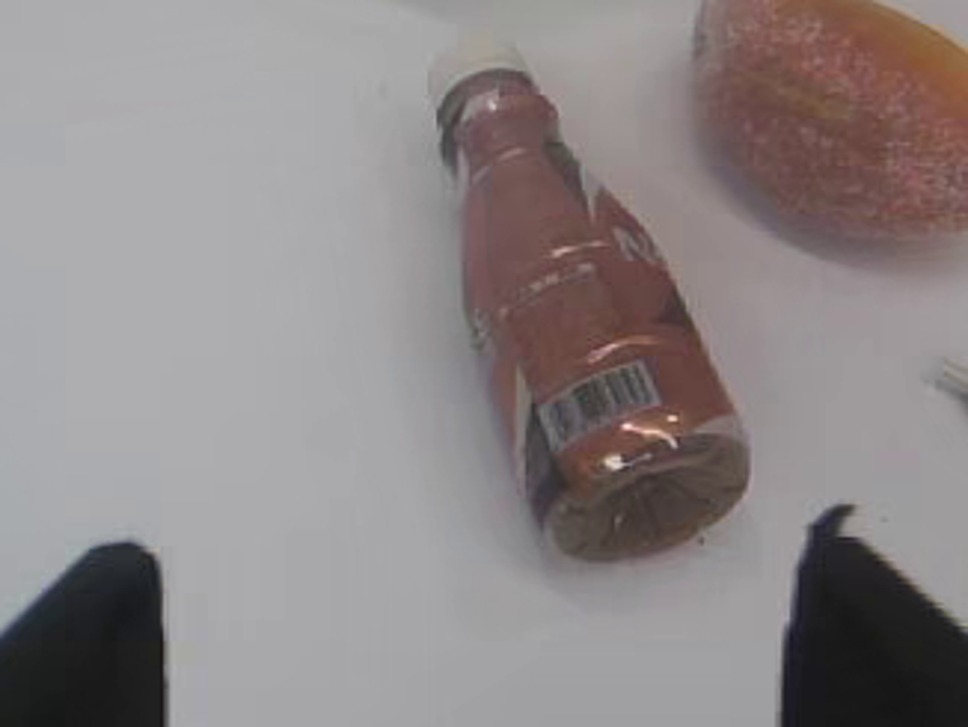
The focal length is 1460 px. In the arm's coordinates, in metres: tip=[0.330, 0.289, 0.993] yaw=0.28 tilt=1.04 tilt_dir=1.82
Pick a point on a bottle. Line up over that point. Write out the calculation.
Bottle: pixel (586, 313)
Where the gripper would land: below the picture
Error right in the picture ≈ 0.040 m
Error up in the picture ≈ 0.169 m
Picture right, in the arm's axes = (cos(yaw), sin(yaw)) = (cos(0.28), sin(0.28)) = (0.961, 0.276)
Picture up, in the arm's axes = (-sin(yaw), cos(yaw)) = (-0.276, 0.961)
Move = error right · picture right + error up · picture up = 0.040 · (0.961, 0.276) + 0.169 · (-0.276, 0.961) = (-0.008, 0.173) m
Target = tip + move = (0.330, 0.289) + (-0.008, 0.173) = (0.322, 0.462) m
Distance to move = √((-0.008)² + 0.173²) = 0.173 m
Already lined up (within 0.02 m)? 0.173 ≥ 0.02, so no
